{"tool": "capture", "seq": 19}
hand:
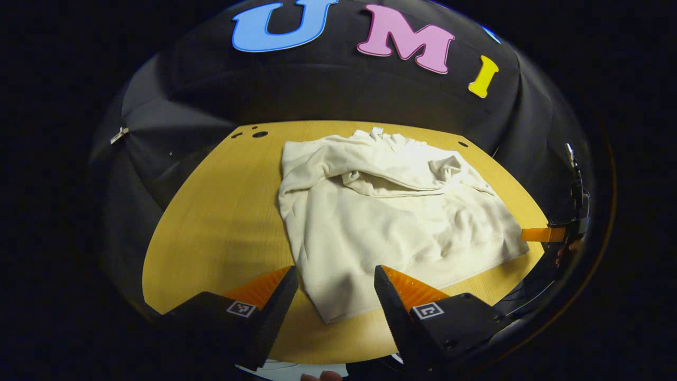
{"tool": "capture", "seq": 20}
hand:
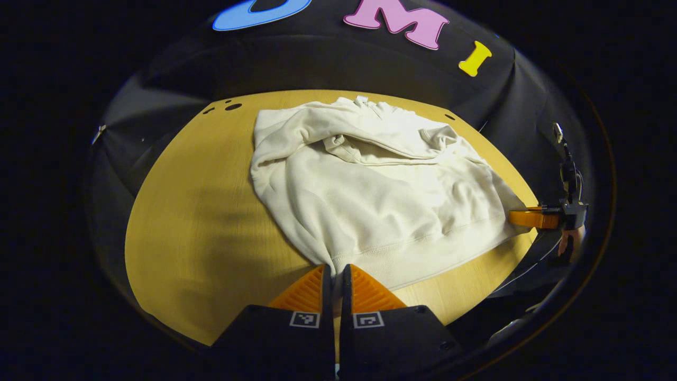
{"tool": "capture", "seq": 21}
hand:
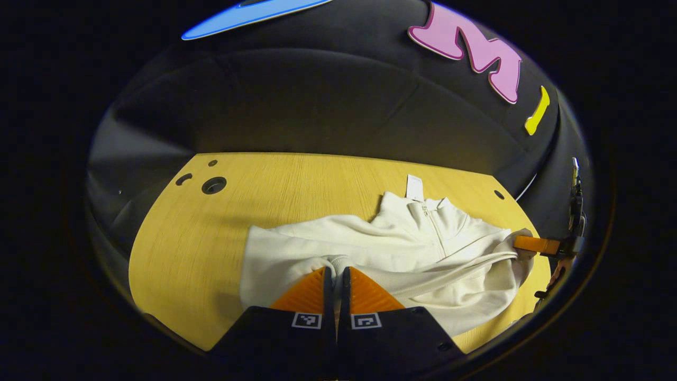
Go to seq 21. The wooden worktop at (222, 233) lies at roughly 19.8 centimetres from the camera.
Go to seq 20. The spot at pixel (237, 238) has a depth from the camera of 15.9 centimetres.
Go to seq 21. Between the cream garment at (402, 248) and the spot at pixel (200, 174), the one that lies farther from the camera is the spot at pixel (200, 174).
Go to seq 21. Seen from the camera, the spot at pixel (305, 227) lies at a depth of 22.5 centimetres.
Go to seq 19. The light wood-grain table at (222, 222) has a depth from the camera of 23.2 centimetres.
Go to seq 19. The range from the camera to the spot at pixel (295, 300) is 15.5 centimetres.
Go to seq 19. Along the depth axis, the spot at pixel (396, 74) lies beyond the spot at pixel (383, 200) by 14.7 centimetres.
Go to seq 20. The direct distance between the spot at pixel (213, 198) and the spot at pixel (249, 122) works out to 23.9 centimetres.
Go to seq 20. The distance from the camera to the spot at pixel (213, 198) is 18.8 centimetres.
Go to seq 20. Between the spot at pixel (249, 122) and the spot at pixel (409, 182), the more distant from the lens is the spot at pixel (249, 122).
